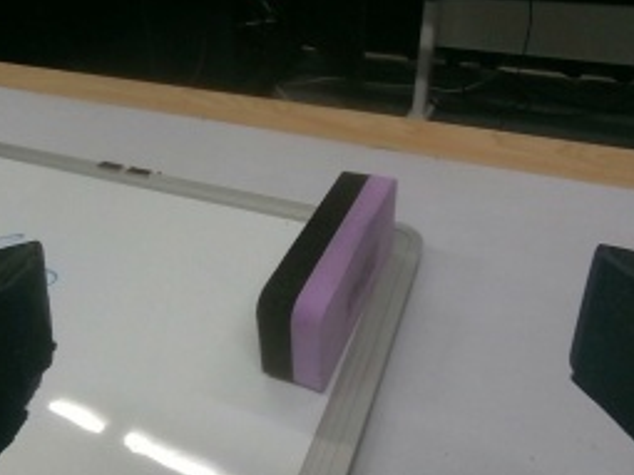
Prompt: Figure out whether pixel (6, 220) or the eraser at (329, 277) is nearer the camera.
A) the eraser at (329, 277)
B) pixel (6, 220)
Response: A

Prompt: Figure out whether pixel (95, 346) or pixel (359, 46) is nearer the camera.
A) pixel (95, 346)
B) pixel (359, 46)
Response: A

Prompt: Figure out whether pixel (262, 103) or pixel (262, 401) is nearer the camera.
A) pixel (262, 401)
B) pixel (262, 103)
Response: A

